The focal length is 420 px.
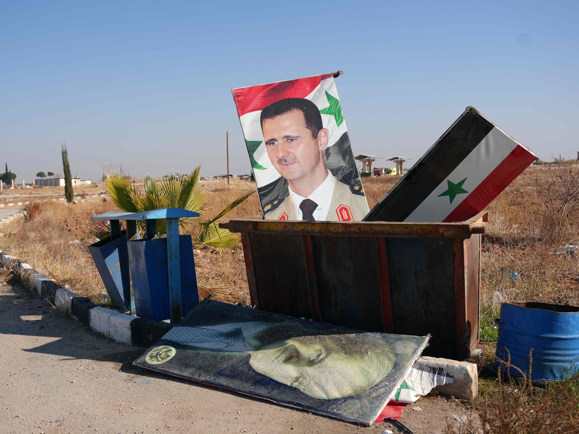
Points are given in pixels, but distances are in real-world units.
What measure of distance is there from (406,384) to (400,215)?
2.03 m

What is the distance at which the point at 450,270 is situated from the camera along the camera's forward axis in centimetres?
342

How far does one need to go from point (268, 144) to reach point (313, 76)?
133cm

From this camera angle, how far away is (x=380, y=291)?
3.79 m

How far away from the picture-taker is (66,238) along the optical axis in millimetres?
12841

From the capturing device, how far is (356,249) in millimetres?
3857

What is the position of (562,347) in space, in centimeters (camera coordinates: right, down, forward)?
(207, 99, 318)

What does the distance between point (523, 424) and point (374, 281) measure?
1678 mm

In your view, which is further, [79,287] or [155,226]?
[79,287]

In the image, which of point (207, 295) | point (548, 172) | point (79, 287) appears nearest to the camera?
point (207, 295)

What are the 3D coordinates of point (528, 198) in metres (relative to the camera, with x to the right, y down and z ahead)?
(10.16, -0.79, 17.82)

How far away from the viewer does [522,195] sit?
19.0m

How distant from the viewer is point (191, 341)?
418cm

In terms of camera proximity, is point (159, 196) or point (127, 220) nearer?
point (127, 220)

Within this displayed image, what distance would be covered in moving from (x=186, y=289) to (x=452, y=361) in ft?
10.1

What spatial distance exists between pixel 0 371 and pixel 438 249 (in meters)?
4.16

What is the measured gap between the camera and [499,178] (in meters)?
3.93

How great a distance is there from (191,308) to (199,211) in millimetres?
2626

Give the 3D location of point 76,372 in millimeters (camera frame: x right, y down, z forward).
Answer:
(-1975, 1443, 3964)

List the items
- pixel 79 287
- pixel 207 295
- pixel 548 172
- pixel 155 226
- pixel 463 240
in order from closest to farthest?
pixel 463 240 → pixel 155 226 → pixel 207 295 → pixel 79 287 → pixel 548 172

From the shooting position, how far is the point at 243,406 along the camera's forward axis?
10.6 feet

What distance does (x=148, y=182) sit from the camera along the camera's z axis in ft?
22.4

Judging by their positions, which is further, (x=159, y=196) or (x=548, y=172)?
(x=548, y=172)
